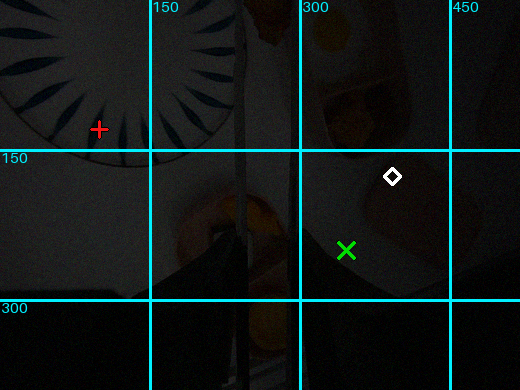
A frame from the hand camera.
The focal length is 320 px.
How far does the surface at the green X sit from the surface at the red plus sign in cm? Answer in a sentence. I get 29.6 cm.
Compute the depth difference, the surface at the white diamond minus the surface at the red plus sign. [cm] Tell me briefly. by 10.4 cm
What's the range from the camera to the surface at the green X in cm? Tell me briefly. Depth: 38.7 cm.
